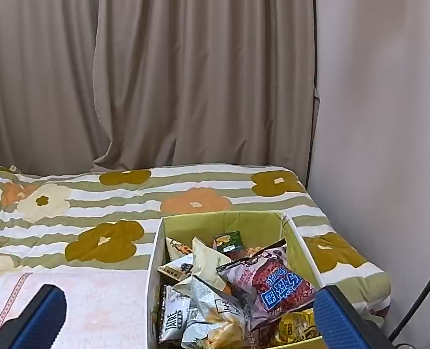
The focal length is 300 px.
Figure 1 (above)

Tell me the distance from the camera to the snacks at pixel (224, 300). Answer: About 33.3 cm.
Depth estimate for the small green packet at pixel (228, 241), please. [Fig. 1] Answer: About 51.5 cm.
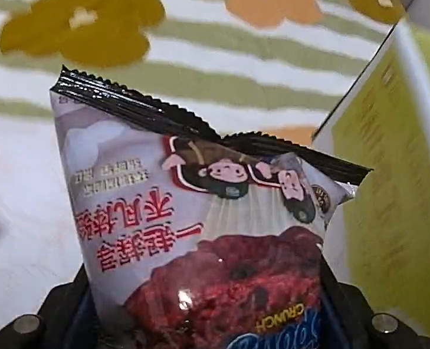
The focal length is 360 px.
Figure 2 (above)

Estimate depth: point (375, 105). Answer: About 19.8 cm.
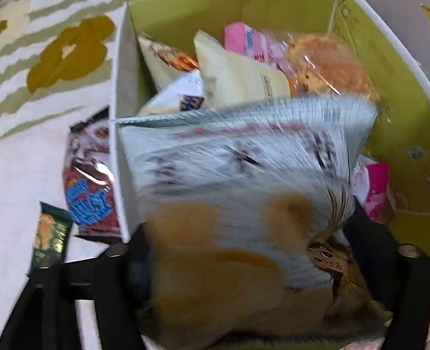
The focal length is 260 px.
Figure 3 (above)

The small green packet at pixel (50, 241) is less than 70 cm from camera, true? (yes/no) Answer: Yes.
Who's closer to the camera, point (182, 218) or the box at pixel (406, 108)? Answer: Point (182, 218).
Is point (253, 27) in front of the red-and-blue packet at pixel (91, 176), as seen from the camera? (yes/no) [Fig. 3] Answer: No.
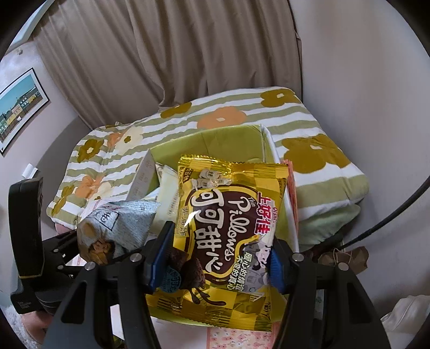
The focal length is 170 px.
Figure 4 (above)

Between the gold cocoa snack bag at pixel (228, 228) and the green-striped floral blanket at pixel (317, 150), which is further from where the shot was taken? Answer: The green-striped floral blanket.
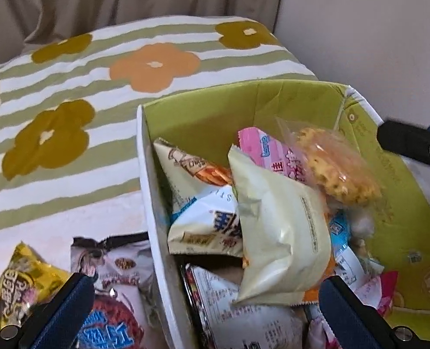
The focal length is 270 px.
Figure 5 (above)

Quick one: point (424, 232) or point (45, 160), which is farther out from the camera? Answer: Point (45, 160).
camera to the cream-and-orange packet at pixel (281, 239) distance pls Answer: About 16.8 cm.
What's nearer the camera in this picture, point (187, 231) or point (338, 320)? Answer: Point (338, 320).
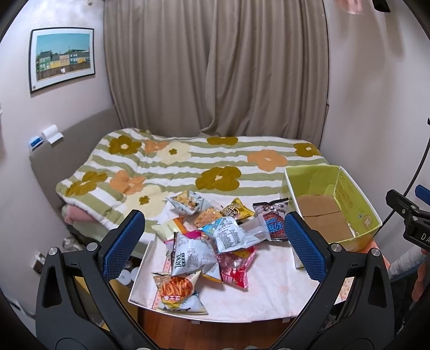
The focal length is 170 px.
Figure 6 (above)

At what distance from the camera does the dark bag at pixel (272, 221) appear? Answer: About 42.1 cm.
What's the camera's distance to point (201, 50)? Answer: About 120.0 cm.
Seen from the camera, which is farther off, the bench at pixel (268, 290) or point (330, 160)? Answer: Point (330, 160).
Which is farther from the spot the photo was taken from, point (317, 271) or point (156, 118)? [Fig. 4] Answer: Point (156, 118).
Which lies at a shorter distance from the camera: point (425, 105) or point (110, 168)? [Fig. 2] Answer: Point (110, 168).
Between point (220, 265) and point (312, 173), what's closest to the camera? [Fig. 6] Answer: Point (220, 265).
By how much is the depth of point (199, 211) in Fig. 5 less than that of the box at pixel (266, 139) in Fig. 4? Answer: 5.4 cm.
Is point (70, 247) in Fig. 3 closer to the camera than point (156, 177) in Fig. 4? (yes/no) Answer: Yes.
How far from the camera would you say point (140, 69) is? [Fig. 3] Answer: About 23.6 cm.
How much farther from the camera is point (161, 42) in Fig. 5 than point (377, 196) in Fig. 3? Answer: 71.1 cm.
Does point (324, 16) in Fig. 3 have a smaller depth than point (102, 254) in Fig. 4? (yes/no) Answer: No.
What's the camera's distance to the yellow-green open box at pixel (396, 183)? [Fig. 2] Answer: About 16.5 cm.
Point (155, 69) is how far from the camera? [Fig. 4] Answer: About 94.3 cm.
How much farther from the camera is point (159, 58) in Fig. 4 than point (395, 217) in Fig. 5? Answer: 68.9 cm.
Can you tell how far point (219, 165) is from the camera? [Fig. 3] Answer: About 10.0 cm.
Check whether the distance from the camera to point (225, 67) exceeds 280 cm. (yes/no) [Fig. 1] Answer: No.
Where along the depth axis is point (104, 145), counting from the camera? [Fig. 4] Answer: About 112.5 cm.
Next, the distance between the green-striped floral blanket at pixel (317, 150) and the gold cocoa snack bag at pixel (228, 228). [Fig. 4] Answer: About 54.6 cm.
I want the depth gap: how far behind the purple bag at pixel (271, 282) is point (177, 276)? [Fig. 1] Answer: About 10.1 cm.
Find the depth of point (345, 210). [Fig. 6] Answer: About 43.4 cm.
